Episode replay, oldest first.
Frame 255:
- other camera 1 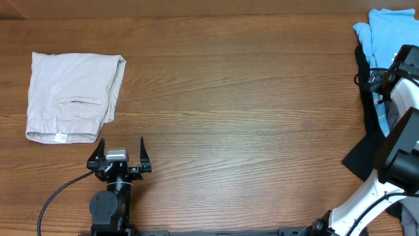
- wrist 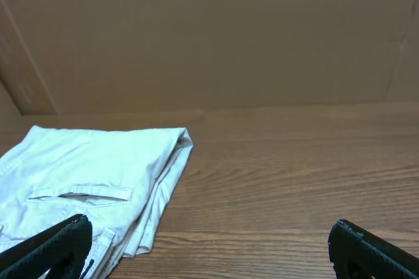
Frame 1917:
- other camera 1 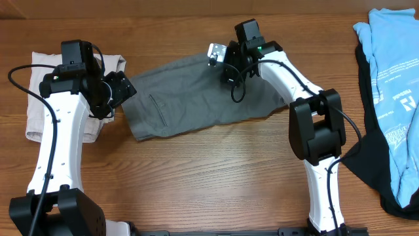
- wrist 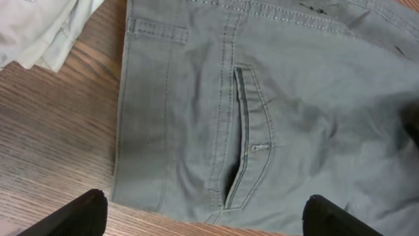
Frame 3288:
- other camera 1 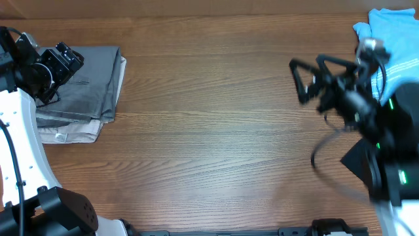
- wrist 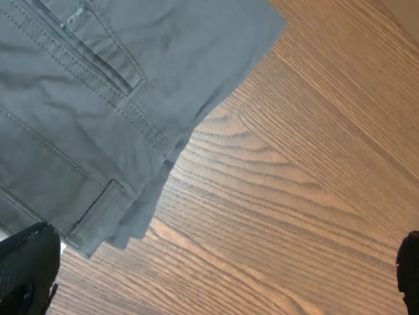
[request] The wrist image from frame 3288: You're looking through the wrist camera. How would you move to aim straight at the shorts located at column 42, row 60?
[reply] Left: 12.3 centimetres and up: 0.2 centimetres
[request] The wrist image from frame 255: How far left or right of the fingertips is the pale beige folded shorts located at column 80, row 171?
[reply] Left: 18.5 centimetres
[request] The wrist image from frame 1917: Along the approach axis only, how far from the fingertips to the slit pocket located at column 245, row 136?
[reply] 11.7 centimetres
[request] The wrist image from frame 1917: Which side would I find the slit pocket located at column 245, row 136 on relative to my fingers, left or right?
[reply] Right
